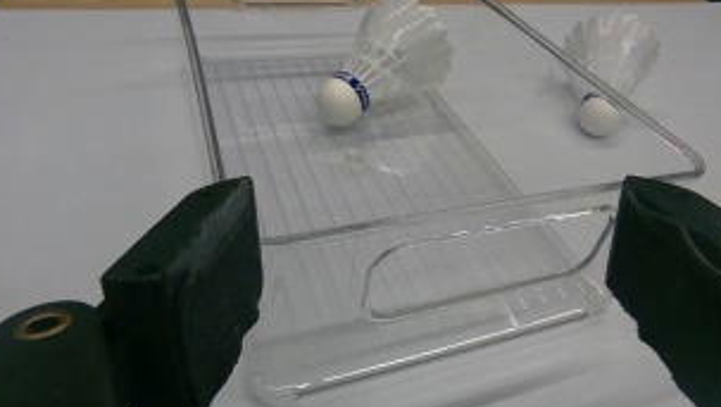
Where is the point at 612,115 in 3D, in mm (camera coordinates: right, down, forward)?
(157, -55, 313)

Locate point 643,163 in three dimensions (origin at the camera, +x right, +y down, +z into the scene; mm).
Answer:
(174, -25, 307)

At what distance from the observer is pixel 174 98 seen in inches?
12.26

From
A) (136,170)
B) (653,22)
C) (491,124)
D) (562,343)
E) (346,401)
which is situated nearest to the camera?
(346,401)

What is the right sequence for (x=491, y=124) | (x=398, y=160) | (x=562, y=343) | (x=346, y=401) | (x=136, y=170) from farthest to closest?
(x=491, y=124), (x=398, y=160), (x=136, y=170), (x=562, y=343), (x=346, y=401)

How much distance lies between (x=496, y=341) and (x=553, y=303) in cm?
3.4

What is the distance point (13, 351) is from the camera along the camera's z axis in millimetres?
66

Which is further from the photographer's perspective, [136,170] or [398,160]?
[398,160]

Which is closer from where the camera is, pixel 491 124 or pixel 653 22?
pixel 491 124

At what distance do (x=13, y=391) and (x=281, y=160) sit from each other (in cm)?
21.7

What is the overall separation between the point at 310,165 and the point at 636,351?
17.4 centimetres

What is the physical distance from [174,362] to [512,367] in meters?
0.15

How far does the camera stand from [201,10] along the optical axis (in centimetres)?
41.6

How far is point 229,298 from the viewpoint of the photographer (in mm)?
89

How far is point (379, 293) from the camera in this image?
0.21 meters

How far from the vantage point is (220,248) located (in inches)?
3.38

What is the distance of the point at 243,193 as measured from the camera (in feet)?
0.33

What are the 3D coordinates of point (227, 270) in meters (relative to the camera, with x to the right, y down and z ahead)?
(-0.022, 0.011, 0.089)

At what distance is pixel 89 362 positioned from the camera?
0.209 feet

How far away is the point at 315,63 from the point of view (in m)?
0.36

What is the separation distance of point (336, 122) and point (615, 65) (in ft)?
0.61

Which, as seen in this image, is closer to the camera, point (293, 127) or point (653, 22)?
point (293, 127)

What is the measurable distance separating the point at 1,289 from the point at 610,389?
22.9 cm
